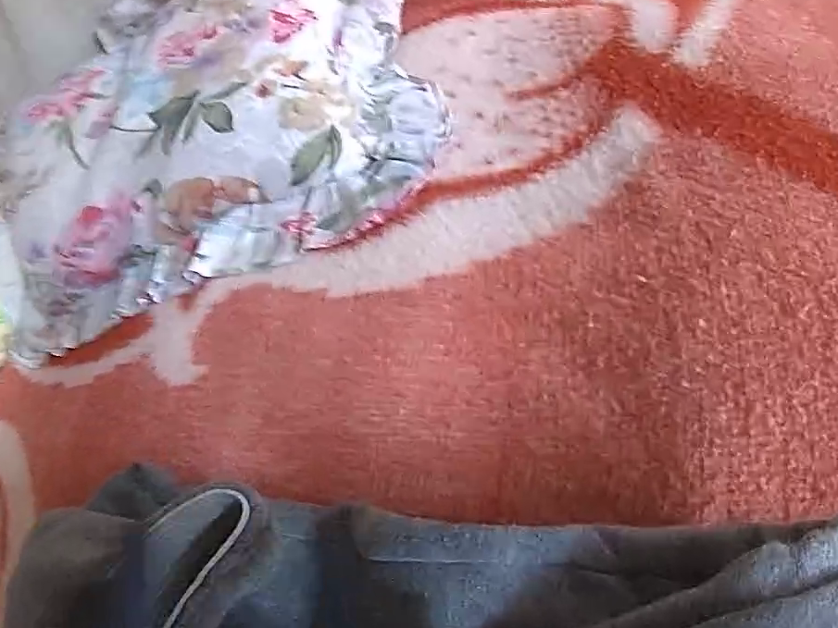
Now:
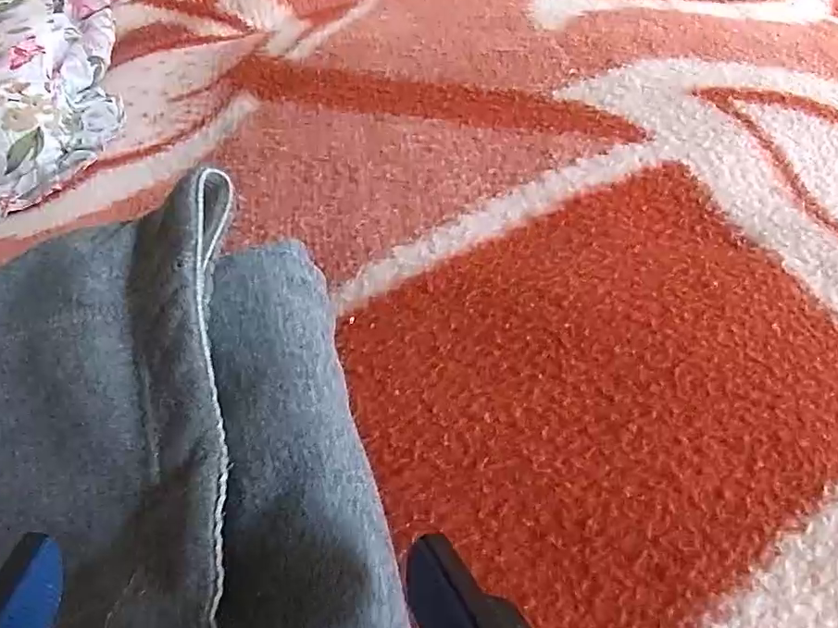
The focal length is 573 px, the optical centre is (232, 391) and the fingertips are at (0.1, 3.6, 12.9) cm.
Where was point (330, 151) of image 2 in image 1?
[802, 259]
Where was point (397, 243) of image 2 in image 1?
out of view
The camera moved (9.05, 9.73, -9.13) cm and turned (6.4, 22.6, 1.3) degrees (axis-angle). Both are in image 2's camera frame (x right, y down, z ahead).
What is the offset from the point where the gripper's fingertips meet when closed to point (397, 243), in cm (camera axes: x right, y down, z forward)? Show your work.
Same point in image 1: out of view, so can't triangulate
Depth by eye: about 23.7 cm
Right of the camera: about 7.2 cm
Down from the camera: about -6.5 cm
From the fingertips = (right, down, depth) - fingertips = (7.2, -6.5, 23.7) - (0.1, 3.6, 12.9) = (7.1, -10.1, 10.8) cm
Between the fingers? no
